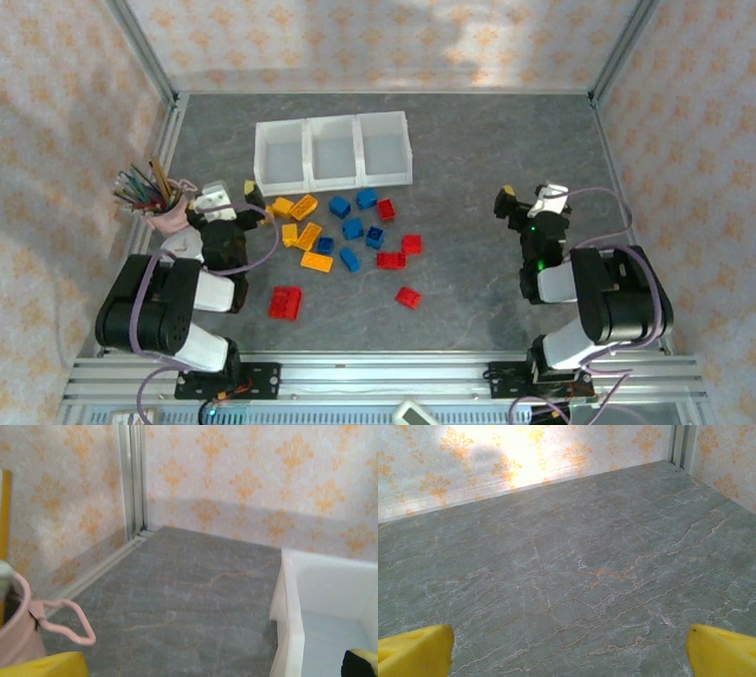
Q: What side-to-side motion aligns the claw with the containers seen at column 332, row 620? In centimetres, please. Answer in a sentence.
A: The lateral move that lines the hand up with the containers seen at column 332, row 620 is 14.3 cm to the right.
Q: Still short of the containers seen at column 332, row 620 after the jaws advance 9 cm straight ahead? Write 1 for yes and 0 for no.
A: 1
